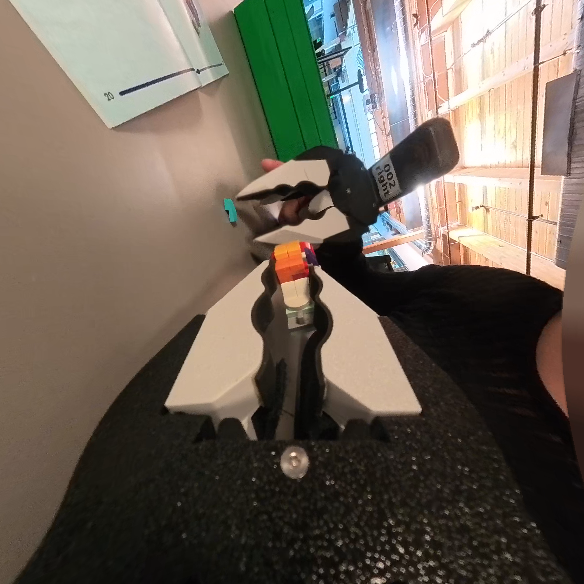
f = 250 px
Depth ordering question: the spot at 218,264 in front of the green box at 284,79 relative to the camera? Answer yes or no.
yes
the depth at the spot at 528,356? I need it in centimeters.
approximately 22 cm
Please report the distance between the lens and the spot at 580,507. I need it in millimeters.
approximately 152 mm
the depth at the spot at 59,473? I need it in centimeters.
approximately 6 cm
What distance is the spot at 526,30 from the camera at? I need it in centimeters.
approximately 288 cm
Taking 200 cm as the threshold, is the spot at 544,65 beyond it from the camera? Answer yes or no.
yes
